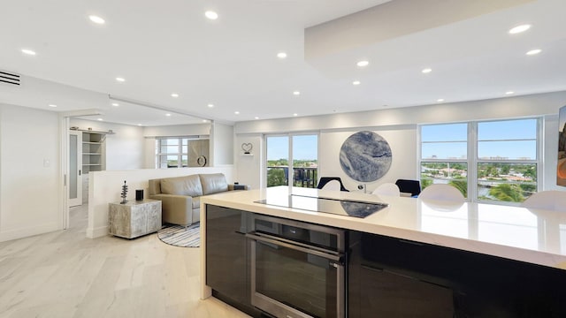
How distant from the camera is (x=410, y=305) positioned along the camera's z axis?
4.04ft

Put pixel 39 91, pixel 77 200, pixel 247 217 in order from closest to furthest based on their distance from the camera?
pixel 247 217 → pixel 39 91 → pixel 77 200

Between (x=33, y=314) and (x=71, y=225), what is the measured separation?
3.25 meters

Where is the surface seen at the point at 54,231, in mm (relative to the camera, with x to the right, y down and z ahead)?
(-4020, 1283, 4250)

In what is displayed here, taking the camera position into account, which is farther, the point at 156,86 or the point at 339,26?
the point at 156,86

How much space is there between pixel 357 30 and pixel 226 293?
2.38 meters

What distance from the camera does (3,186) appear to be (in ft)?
12.5

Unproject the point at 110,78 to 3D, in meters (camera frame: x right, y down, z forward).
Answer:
(-2.37, -1.11, 3.31)

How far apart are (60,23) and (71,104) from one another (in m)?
2.46

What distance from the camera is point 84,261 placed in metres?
3.05

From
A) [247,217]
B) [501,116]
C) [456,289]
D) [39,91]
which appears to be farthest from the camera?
[501,116]

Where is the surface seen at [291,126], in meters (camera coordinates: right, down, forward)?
(0.23, -0.88, 6.59)

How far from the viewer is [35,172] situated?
4137 mm

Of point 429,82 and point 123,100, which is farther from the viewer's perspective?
point 123,100

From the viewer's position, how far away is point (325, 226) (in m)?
1.49

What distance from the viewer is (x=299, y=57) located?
267cm

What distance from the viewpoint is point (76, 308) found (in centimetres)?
208

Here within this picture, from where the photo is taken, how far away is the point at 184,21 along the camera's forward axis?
6.44 feet

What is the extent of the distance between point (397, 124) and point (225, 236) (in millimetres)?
4585

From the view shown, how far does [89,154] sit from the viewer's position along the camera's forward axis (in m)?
6.84

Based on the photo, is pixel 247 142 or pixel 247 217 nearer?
pixel 247 217

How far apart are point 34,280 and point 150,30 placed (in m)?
2.86

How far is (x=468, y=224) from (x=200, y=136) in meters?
7.14
